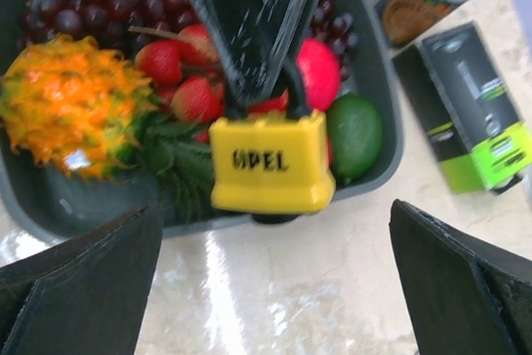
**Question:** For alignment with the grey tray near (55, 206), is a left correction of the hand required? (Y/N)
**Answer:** Y

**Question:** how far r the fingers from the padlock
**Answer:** 2.0 cm

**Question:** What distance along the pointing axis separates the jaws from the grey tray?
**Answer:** 9.8 cm

